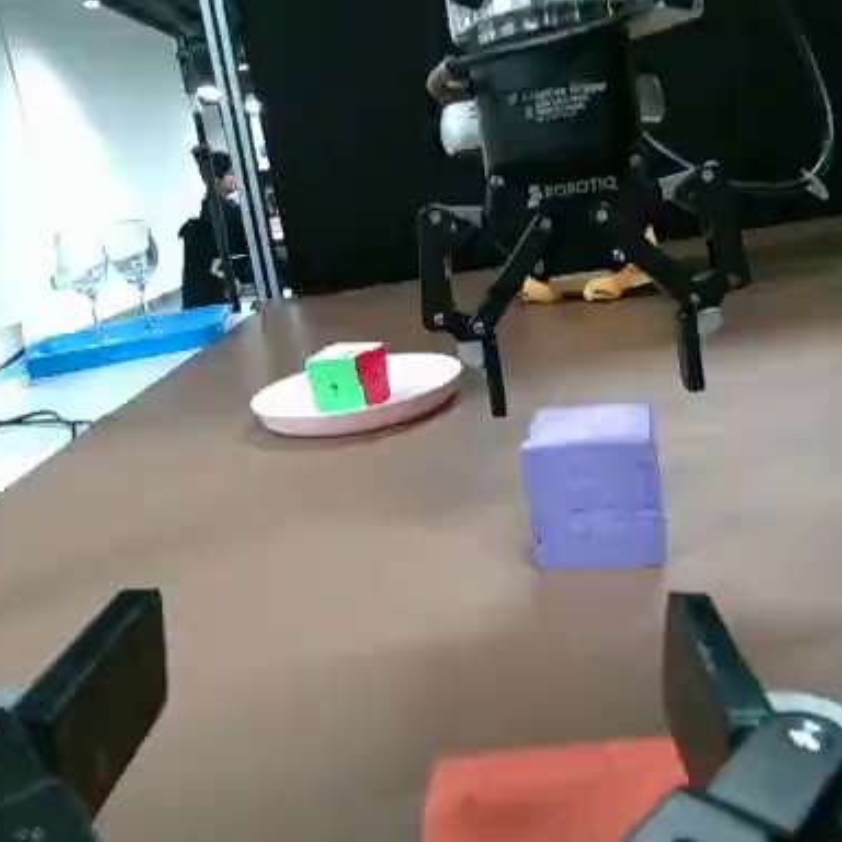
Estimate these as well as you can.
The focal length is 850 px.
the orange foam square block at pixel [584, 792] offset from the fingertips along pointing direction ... 0.017 meters
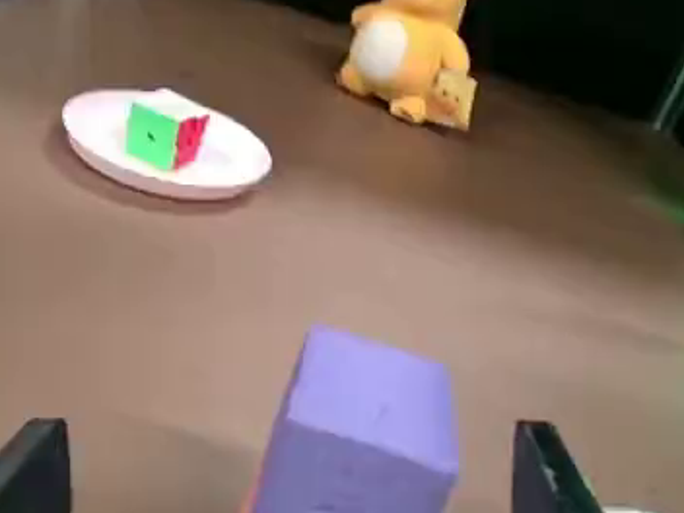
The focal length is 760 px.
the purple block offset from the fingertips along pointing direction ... 0.083 meters
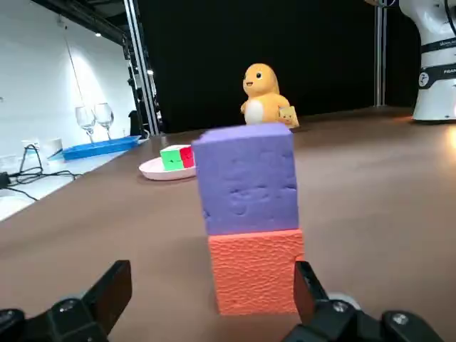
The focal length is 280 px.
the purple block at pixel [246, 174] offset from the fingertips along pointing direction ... 0.016 meters
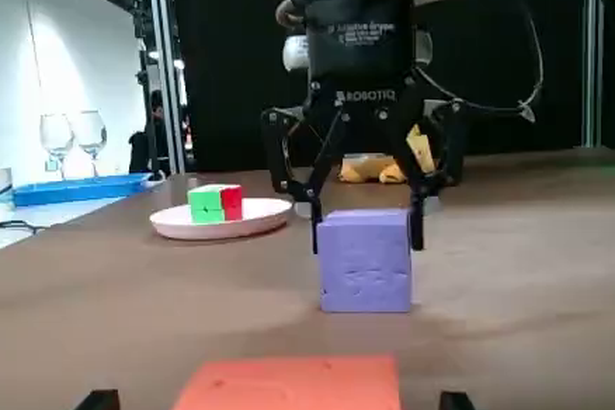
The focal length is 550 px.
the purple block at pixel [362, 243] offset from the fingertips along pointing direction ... 0.207 meters
